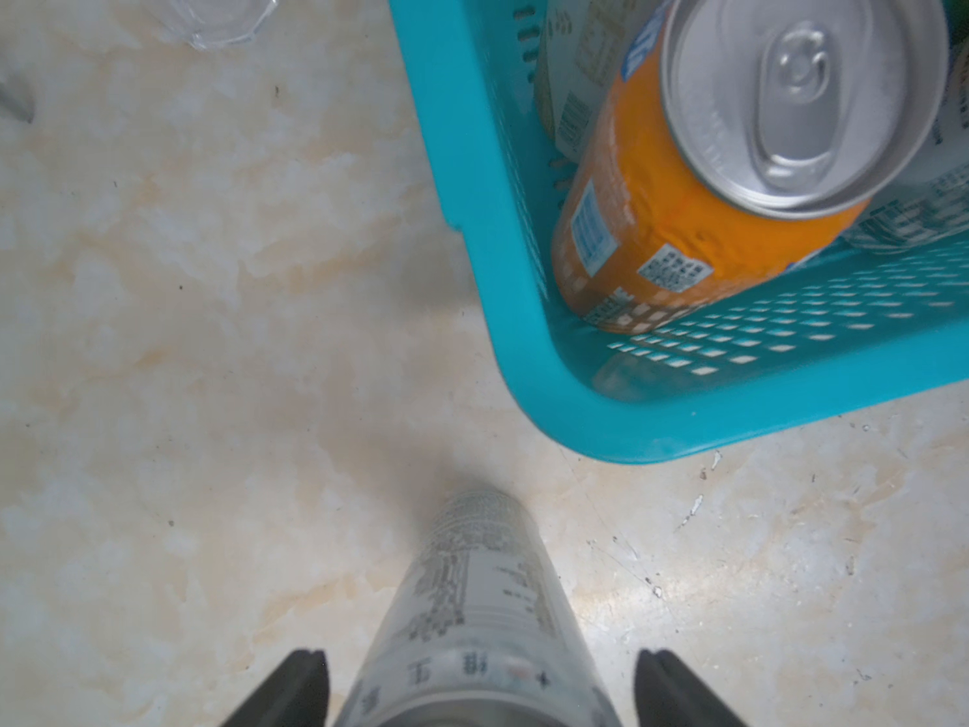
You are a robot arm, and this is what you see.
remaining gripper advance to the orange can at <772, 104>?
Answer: 0.036 m
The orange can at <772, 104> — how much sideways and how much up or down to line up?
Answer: 0.058 m to the right, then 0.099 m up
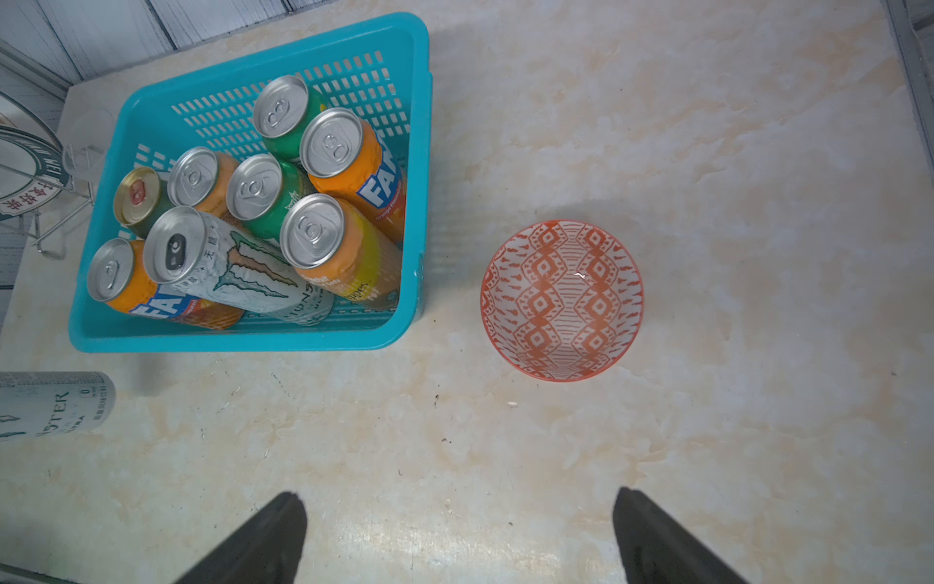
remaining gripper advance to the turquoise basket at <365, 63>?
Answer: 0.298 m
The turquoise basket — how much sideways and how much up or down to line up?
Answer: 0.091 m to the left, then 0.142 m up
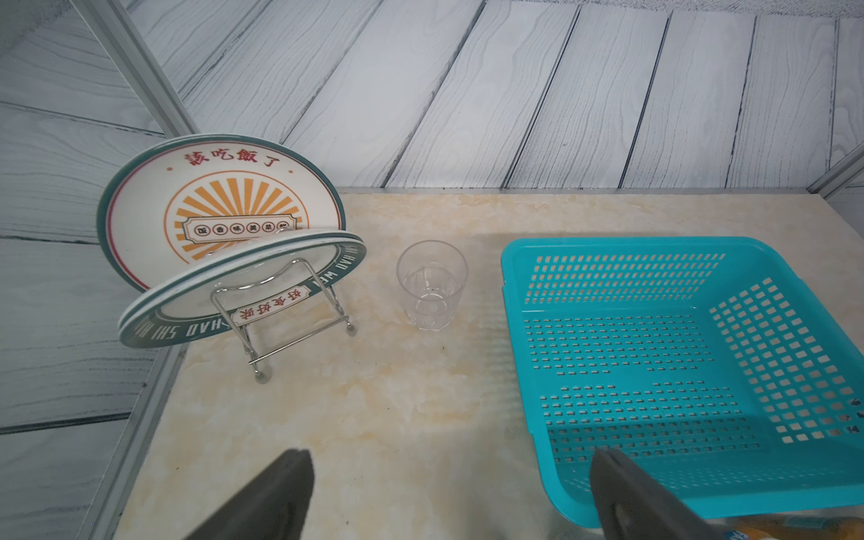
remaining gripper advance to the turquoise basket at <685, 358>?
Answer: 0.250 m
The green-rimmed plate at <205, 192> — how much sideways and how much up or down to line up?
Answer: 0.212 m to the left, then 0.035 m up
